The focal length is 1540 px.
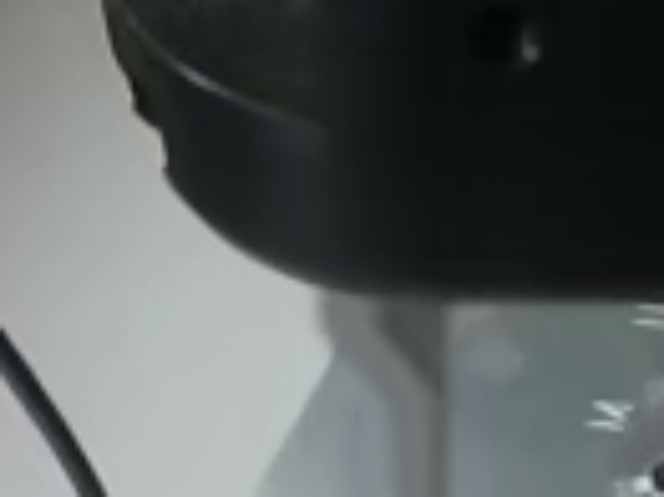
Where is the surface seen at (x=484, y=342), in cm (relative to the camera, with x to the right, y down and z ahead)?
(2.3, 1.4, 23.4)

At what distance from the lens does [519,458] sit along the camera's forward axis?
0.21 m

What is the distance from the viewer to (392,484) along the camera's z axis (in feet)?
0.71

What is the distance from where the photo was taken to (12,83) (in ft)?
6.26

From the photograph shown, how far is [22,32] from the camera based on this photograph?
200.1 cm

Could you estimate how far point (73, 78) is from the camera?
187.6cm

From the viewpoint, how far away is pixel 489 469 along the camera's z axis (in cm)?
21.3

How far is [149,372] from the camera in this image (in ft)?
4.64

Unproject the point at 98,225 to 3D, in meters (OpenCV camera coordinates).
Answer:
(-0.237, -0.021, 1.620)

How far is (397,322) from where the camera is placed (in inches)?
9.36

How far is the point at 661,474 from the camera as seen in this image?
0.665ft
